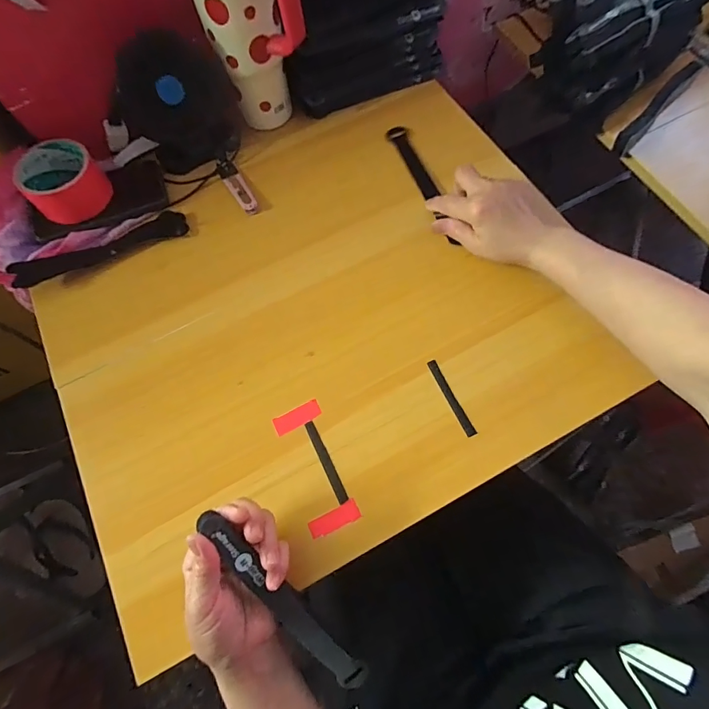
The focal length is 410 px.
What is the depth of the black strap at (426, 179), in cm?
51.0
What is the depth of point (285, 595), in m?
0.327
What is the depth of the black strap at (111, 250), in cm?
49.4
